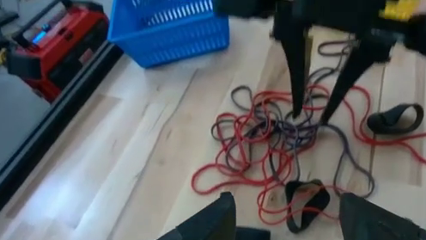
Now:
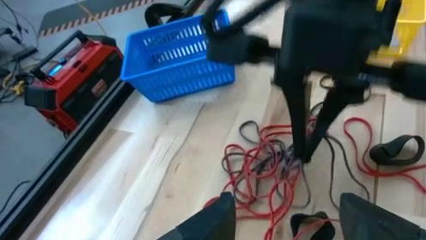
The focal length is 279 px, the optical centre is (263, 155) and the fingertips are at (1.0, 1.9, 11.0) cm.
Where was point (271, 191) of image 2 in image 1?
[264, 157]
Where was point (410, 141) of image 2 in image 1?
[408, 110]
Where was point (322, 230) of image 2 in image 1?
[317, 197]
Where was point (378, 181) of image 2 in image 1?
[374, 150]
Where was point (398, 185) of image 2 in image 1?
[395, 153]
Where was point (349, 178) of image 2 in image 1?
[346, 146]
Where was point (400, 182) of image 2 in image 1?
[397, 151]
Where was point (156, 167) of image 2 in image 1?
[147, 133]
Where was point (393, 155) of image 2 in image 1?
[391, 123]
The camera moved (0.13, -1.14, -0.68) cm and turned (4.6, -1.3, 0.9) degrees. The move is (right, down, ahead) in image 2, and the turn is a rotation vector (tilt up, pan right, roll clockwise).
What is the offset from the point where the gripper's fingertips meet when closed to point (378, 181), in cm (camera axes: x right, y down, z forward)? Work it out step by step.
Same point in image 1: (374, 150)
Lens distortion: small, but there's too little parallax to triangulate reliably
Depth: about 27.4 cm
Right of the camera = (x - centre x) * depth / focal length = (378 - 263) * 27.4 / 279 = 11.3 cm
Down from the camera = (y - centre y) * depth / focal length = (181 - 155) * 27.4 / 279 = 2.6 cm
From the fingertips = (right, down, depth) - fingertips = (11.3, 2.6, 27.4) - (1.0, 1.9, 11.0) = (10.3, 0.7, 16.4) cm
If I closed now, would that point be between the fingertips? no
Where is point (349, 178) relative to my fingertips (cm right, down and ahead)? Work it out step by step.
Same point in image 1: (346, 146)
Lens distortion: small
Corrected for the turn = (346, 146) rotated by (-4.6, 1.3, -0.9) degrees = (353, 167)
Shift in y = 167 - 178 = -11 px
Pixels from centre = 167 - 155 = 12 px
Depth = (focal length * move down - pixels from centre * move ahead) / shift = (279 * (-1.14) - 12 * (-0.68)) / (-11) = (-318.06 - (-8.16)) / (-11) = -309.9 / (-11) = 28.2 cm
Right of the camera = (x - centre x) * depth / focal length = (349 - 263) * 28.2 / 279 = 8.7 cm
Down from the camera = (y - centre y) * depth / focal length = (178 - 155) * 28.2 / 279 = 2.3 cm
From the fingertips = (right, down, depth) - fingertips = (8.7, 2.3, 28.2) - (1.0, 1.9, 11.0) = (7.7, 0.4, 17.2) cm
If I closed now, would that point be between the fingertips? no
